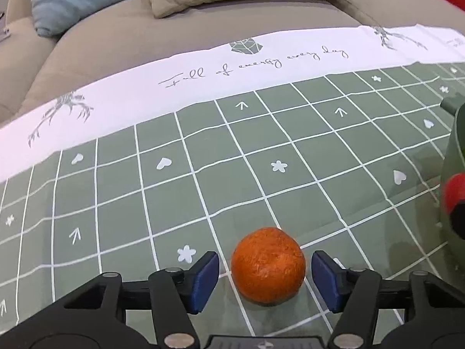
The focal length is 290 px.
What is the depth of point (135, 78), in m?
0.359
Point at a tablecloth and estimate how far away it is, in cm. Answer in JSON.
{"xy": [225, 182], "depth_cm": 24.2}
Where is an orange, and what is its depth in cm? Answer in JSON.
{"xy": [268, 264], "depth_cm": 15.9}
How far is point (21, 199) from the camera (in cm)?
23.1
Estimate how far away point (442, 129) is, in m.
0.287
